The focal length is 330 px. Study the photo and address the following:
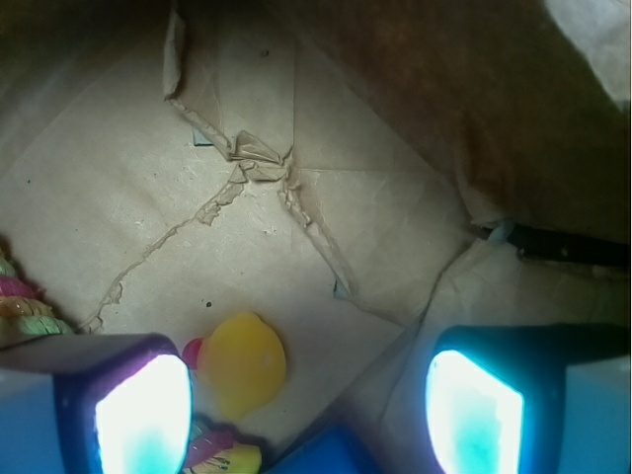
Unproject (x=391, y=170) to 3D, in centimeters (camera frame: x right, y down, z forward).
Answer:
(3.5, -2.8, 12.5)

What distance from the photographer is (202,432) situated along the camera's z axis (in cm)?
11.5

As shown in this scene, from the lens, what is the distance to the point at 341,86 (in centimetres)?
12.3

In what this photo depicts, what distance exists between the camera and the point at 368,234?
0.125 m

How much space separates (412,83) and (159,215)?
10.3cm

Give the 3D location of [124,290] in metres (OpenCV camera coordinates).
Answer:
(-0.065, 0.018, 0.119)

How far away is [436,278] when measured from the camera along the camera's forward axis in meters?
0.127

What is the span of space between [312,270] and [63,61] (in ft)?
0.402

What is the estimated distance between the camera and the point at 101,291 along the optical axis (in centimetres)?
11.8

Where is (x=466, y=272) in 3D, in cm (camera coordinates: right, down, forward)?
(6.3, 1.1, 12.1)

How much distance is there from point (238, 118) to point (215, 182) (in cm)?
2.5

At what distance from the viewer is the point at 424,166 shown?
0.126 metres

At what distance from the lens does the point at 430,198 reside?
126 mm

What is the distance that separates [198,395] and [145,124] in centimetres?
10.3

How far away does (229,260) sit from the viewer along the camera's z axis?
0.402 ft

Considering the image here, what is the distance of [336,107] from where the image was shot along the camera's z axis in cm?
12.4

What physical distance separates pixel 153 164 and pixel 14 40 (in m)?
0.067

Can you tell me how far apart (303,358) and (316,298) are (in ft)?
0.077
